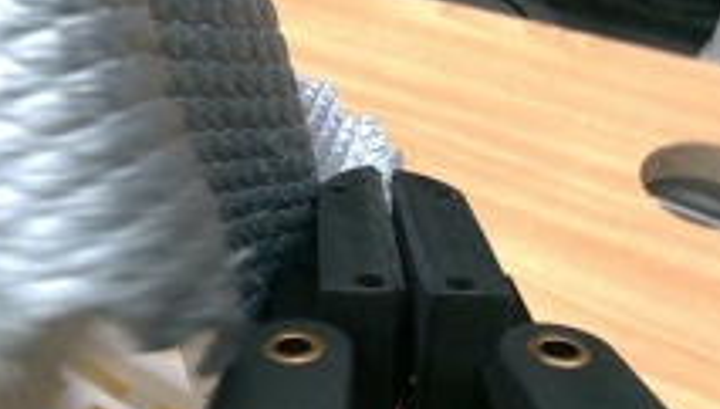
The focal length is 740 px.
Of the two, the point at (464, 272) and the point at (414, 1), which one is farther back? The point at (414, 1).
Of the two, the point at (437, 224) and the point at (285, 400), which one is farther back? The point at (437, 224).
Of the two, the point at (687, 359) and the point at (495, 390), which one is farther back? The point at (687, 359).
Camera distance of the point at (478, 116)? Report lengths in inches. 12.2 in.
Length of the straight line joining the point at (437, 224) and the point at (478, 116)? Report lengths in inches. 8.7 in.
